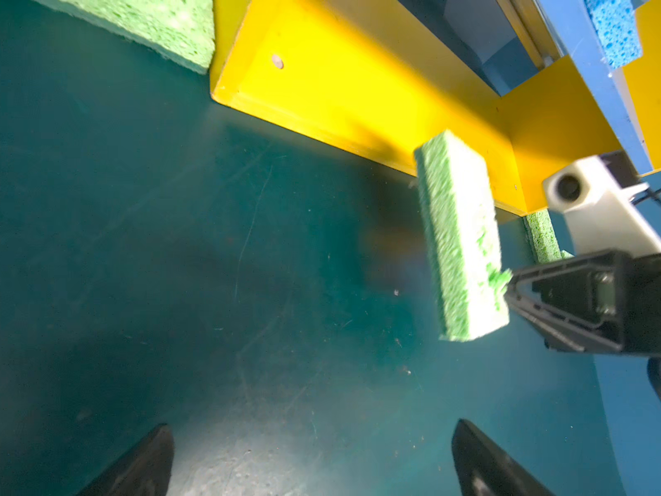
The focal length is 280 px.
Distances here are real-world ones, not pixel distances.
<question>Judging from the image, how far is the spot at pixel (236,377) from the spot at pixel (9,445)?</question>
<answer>8.3 cm.</answer>
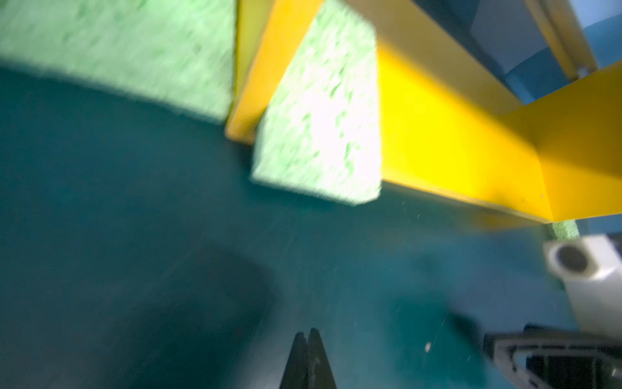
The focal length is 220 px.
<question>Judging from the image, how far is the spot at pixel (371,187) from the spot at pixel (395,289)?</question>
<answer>7.9 cm.</answer>
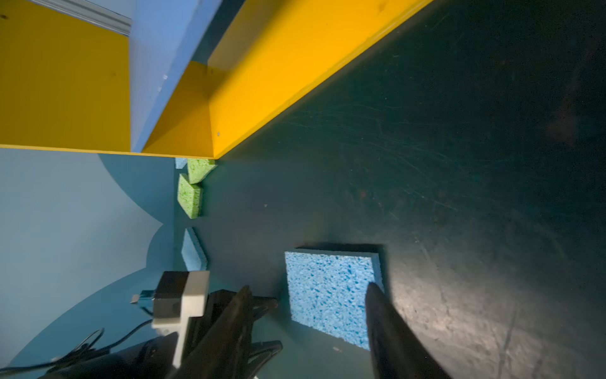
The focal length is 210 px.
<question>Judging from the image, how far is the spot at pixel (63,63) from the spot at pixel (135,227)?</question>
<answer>50.3 cm.</answer>
